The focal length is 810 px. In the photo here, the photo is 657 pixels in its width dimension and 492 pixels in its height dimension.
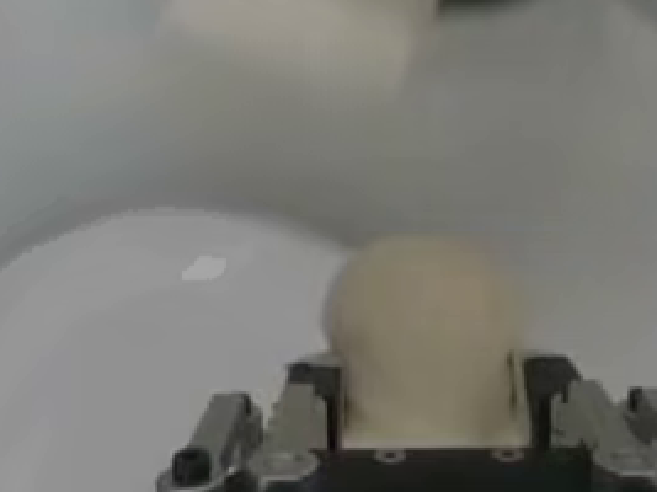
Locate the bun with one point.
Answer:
(429, 335)

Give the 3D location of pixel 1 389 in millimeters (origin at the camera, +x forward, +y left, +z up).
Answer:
(406, 156, -68)

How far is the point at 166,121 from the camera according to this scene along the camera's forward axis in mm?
422

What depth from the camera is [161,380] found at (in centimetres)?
42.2

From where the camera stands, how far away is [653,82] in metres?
0.48

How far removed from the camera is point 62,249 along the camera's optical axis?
1.327 feet

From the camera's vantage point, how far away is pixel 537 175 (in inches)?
18.17

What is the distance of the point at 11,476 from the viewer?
16.15 inches

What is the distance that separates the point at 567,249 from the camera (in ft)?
1.53

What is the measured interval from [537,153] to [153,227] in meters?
0.22

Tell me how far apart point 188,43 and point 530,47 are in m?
0.19

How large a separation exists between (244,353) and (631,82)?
0.907 ft

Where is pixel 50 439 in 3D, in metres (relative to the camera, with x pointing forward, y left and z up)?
(0.413, 0.134, -0.093)

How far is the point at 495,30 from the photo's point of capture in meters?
0.46

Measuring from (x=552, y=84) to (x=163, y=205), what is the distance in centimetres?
23.1
